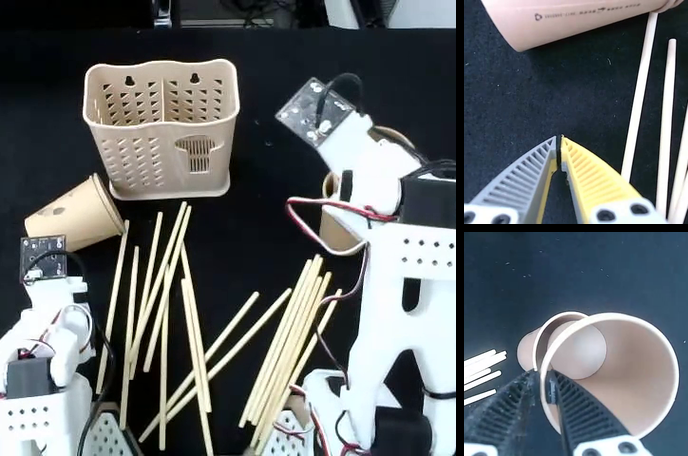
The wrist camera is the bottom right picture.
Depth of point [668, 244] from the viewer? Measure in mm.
347mm.
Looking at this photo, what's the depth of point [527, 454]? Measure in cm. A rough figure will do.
29cm.
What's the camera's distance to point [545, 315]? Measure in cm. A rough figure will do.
27cm.
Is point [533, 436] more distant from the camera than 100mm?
Yep.
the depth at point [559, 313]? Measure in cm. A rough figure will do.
28cm.
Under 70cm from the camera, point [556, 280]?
Yep.
